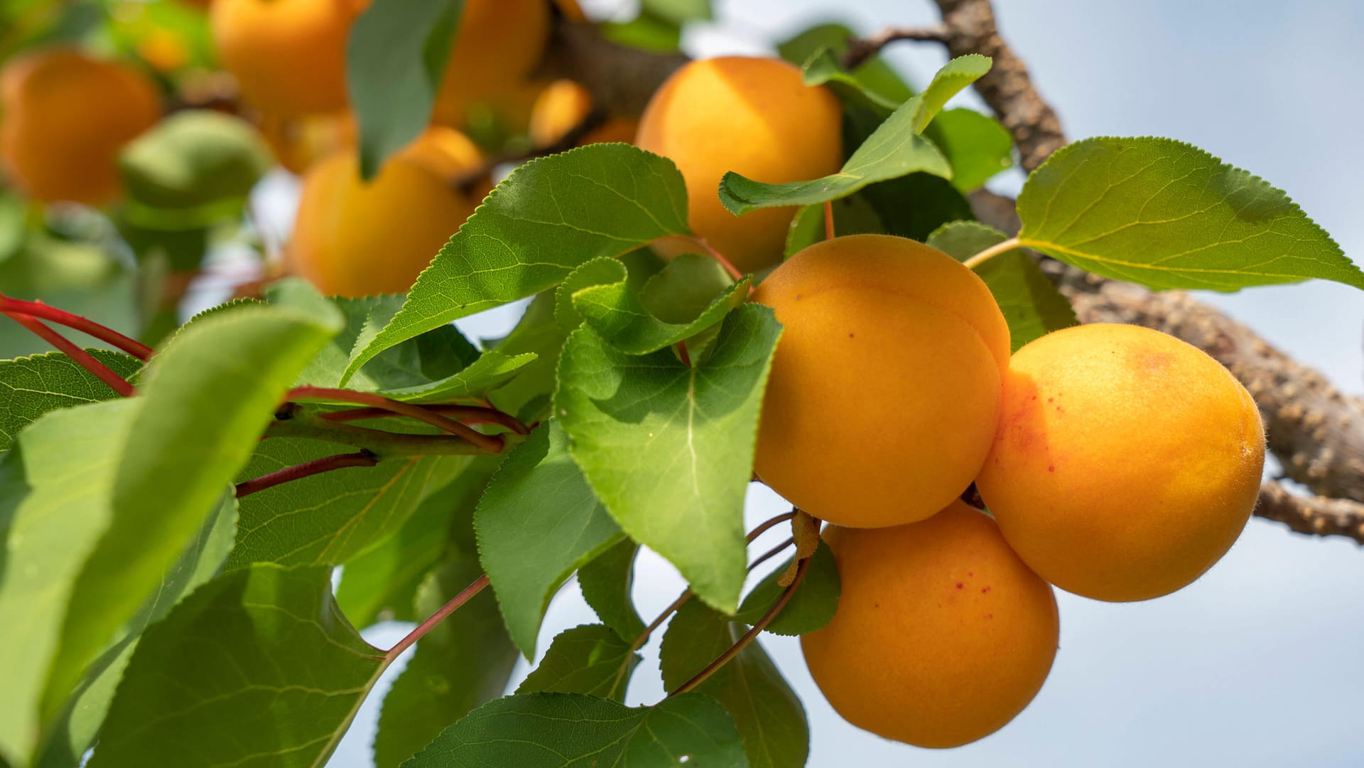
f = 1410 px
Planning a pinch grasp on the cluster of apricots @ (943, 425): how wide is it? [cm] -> About 7.9 centimetres across.
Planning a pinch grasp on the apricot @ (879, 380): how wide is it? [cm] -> About 4.8 centimetres across.
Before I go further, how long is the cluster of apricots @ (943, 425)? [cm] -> It comes to about 11.8 centimetres.
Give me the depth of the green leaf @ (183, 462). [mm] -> Somewhere near 189 millimetres.
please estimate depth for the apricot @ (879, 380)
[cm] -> That's 22.9 centimetres.
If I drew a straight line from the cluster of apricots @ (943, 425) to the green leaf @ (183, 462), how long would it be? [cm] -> About 11.8 centimetres.
